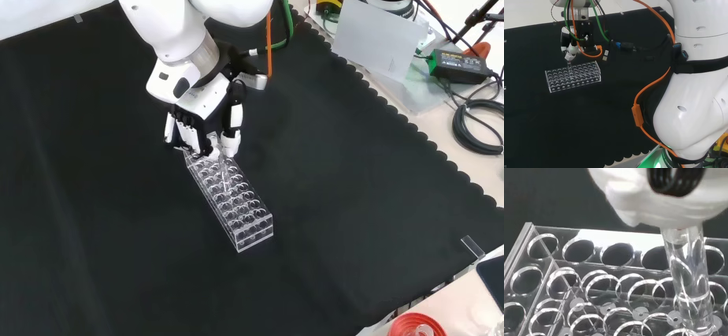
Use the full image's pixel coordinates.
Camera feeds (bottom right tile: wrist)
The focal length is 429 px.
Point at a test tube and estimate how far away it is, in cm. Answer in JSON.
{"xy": [688, 288], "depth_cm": 18.3}
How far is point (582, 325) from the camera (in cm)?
26.6
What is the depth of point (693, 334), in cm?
21.9
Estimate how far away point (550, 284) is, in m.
0.248
